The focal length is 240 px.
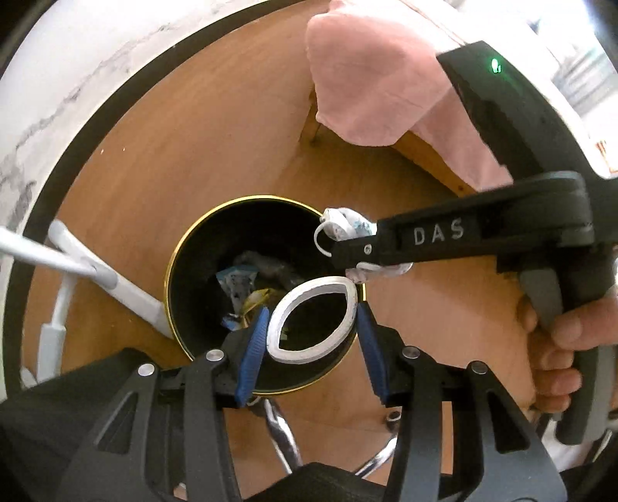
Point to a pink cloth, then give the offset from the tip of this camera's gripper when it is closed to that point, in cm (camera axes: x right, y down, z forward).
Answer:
(379, 77), offset (10.6, -31.1, 15.2)

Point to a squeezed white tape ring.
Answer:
(340,285)

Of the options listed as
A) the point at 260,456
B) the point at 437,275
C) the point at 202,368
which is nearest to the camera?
the point at 202,368

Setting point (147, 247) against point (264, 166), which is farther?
point (264, 166)

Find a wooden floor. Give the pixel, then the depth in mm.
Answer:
[216, 128], 610 mm

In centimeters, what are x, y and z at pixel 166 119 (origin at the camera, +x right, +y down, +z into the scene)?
(-47.3, -44.4, 58.0)

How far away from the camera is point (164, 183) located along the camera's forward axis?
0.551 meters

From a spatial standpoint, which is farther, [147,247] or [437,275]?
[437,275]

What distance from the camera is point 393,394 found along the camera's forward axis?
0.063 m

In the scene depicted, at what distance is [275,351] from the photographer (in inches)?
4.60

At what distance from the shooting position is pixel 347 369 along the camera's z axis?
1.795ft

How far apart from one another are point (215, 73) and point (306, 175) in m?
0.574

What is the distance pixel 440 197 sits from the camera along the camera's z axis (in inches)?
27.45

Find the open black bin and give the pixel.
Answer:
(201, 247)

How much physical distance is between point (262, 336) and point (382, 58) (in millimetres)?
381

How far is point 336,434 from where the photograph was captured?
50.1 centimetres

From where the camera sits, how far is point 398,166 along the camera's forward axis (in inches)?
27.64

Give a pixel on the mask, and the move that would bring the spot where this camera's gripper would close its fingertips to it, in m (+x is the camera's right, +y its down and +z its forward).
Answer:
[346, 226], offset (0.022, -0.052, 0.013)

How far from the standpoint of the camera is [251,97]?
2.151ft

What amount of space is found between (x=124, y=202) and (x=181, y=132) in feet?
0.901

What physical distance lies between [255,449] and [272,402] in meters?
0.190

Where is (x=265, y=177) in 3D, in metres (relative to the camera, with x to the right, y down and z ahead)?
(-0.123, -0.212, 0.611)
